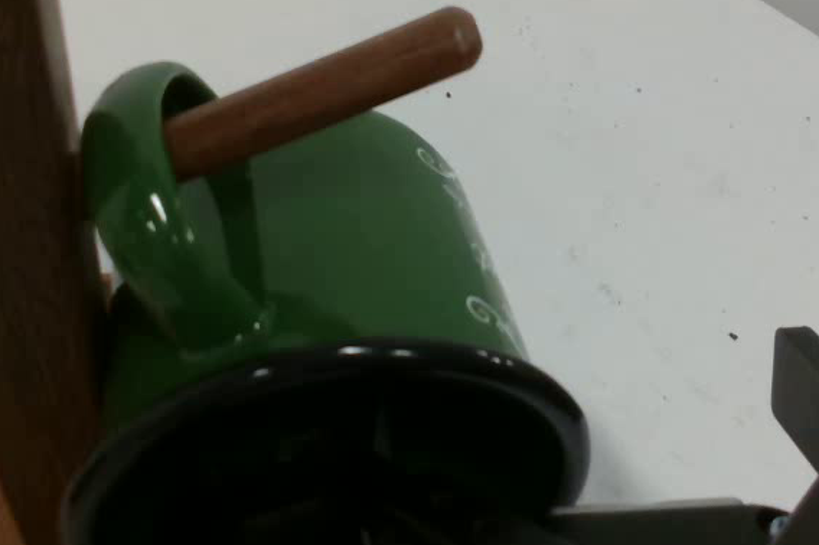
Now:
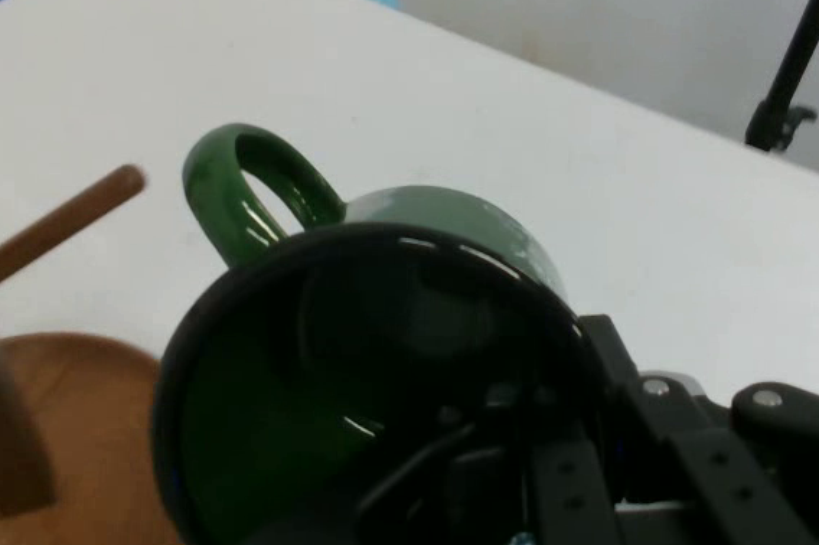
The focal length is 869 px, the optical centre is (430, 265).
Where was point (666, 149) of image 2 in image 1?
out of view
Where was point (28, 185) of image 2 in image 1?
[207, 65]
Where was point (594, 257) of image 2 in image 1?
out of view
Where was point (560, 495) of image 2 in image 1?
on the gripper
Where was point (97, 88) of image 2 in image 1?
out of view
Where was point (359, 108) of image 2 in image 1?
[641, 67]
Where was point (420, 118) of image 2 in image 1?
[721, 97]
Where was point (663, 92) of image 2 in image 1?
out of view
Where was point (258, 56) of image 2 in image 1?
out of view
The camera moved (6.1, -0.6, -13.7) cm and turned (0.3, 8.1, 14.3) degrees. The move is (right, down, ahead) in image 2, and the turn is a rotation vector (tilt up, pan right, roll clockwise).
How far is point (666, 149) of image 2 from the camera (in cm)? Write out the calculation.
Same point in image 1: out of view, so can't triangulate
Estimated depth ≈ 56.4 cm
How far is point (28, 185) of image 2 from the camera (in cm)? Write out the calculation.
Same point in image 1: (207, 65)
Lens distortion: small
With the camera's turn undone = (207, 65) rotated by (-0.3, -8.1, -14.3) degrees = (27, 140)
Shift in y = 140 - 185 = -45 px
Pixels from centre = 140 - 265 = -125 px
Depth = (focal length * move down - pixels from centre * move ahead) / shift = (869 * (-0.6) - (-125) * (-13.7)) / (-45) = (-521.4 - 1712.5) / (-45) = -2233.9 / (-45) = 49.6 cm
